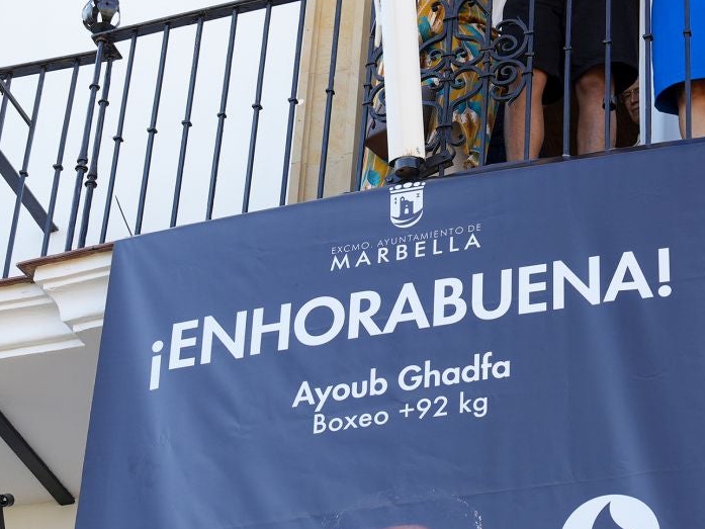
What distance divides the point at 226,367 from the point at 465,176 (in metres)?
0.83

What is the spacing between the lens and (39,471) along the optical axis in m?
7.12

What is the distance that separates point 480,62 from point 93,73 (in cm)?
191

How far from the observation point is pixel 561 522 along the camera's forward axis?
17.7 feet

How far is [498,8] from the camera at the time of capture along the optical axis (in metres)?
7.20

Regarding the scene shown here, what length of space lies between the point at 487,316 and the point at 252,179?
1.93 meters

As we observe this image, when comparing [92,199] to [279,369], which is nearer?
[279,369]

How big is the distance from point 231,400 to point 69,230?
5.27 feet

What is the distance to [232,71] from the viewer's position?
8083mm

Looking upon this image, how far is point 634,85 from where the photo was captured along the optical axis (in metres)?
7.18

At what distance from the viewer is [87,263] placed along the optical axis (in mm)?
6530

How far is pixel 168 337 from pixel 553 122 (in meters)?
1.61

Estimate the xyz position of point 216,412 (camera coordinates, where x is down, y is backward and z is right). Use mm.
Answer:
(392, -6003, -357)

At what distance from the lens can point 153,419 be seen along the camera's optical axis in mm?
6042

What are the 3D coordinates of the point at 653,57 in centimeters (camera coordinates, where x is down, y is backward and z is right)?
(-62, -666, 90)

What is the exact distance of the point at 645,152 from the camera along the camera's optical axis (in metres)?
5.93

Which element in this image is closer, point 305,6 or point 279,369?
point 279,369

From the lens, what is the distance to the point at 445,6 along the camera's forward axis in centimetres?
702

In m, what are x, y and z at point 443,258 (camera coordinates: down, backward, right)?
(-0.02, -6.03, 0.24)

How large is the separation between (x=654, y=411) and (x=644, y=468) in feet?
0.55
